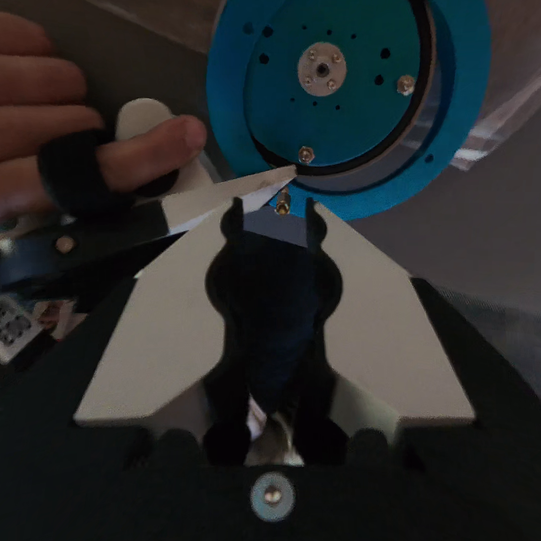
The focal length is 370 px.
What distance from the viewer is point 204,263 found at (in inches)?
3.91

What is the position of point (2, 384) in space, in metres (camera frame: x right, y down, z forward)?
(-0.118, 0.049, 0.170)

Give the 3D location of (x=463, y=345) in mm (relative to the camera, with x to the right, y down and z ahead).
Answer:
(40, 15, 76)

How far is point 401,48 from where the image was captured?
5.83 inches

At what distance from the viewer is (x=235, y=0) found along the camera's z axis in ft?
0.459

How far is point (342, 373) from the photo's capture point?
0.236ft

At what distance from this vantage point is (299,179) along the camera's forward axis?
185 millimetres

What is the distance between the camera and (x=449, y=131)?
0.542ft

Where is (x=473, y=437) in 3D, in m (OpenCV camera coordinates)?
(0.033, 0.027, 0.062)

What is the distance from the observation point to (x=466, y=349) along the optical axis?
0.076 metres

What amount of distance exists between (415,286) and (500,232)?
0.557 ft

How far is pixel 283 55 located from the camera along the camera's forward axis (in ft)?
0.506

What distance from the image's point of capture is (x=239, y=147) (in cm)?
17.4
